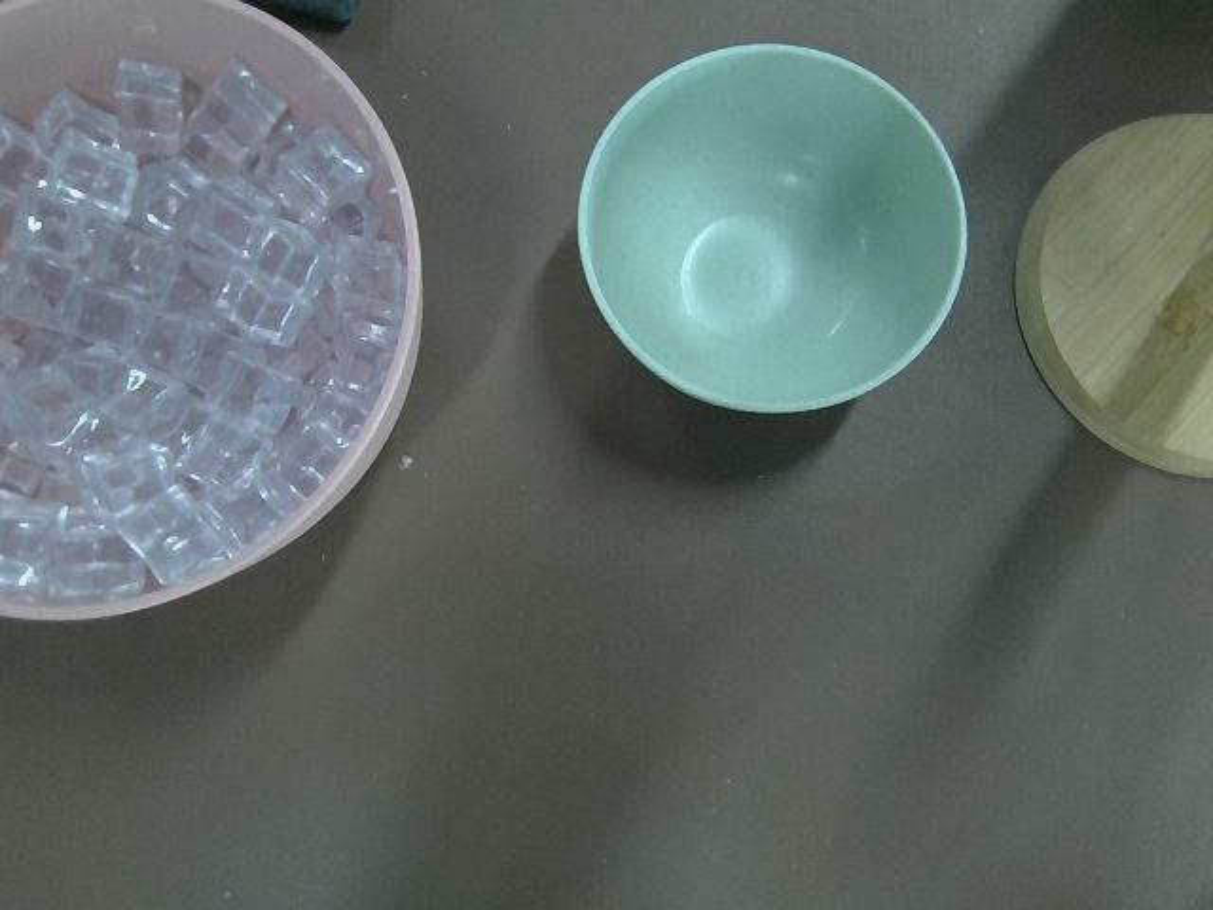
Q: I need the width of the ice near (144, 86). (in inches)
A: About 0.9 inches, judging by the image.
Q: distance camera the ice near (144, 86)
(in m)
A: 0.305 metres from the camera.
